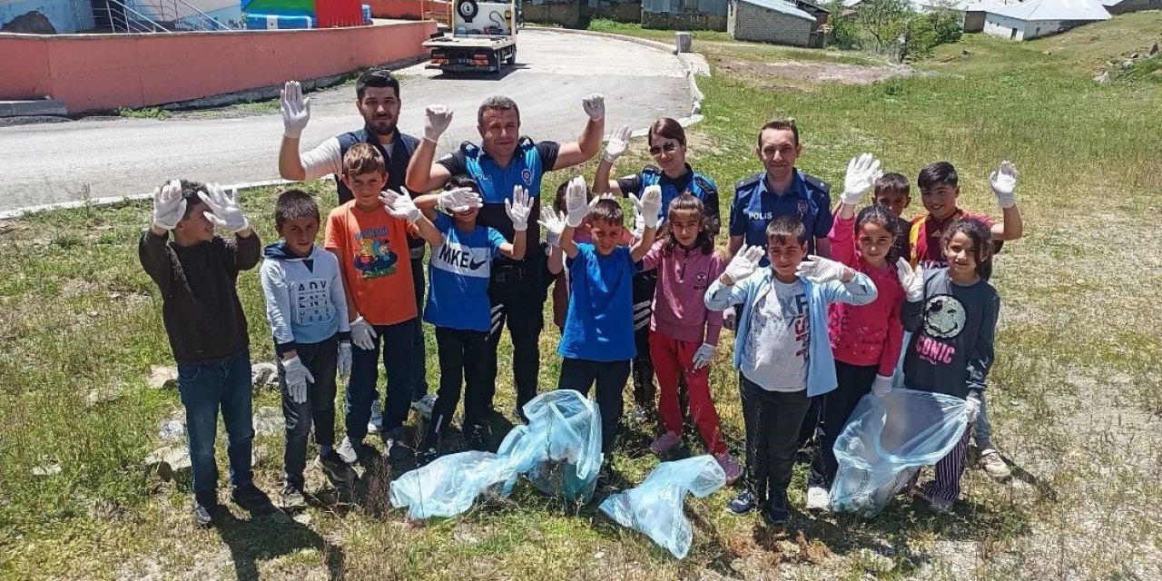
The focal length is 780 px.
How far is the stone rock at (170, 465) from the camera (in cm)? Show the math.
Endpoints: (144, 463), (190, 463)
Actual size ≈ 23.5 cm
Size in the image = 190 − 144 = 46 px
Distance from the camera = focal length × actual size ÷ size in the image = 780 × 23.5 ÷ 46 = 398.5 cm
